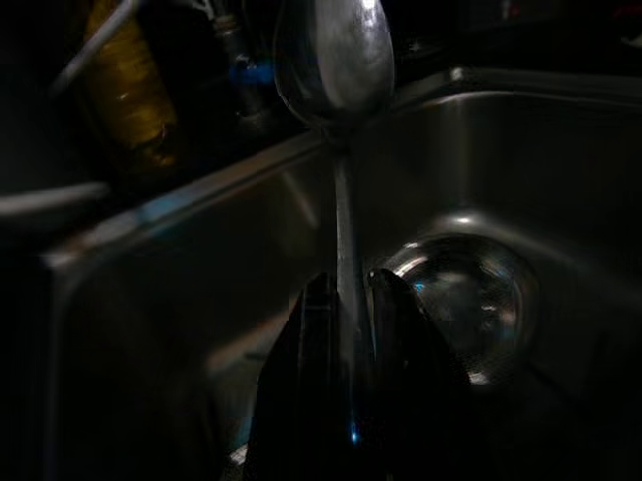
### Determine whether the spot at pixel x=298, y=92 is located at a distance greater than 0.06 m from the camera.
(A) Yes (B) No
A

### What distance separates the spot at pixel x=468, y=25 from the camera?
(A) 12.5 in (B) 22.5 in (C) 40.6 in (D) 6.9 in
B

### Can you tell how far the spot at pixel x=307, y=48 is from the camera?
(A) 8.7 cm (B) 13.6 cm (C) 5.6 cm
B

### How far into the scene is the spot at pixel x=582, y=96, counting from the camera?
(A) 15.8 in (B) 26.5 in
A

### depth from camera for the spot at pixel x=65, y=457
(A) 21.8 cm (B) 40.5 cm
A

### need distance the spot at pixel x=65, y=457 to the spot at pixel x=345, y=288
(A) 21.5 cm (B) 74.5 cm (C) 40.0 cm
A

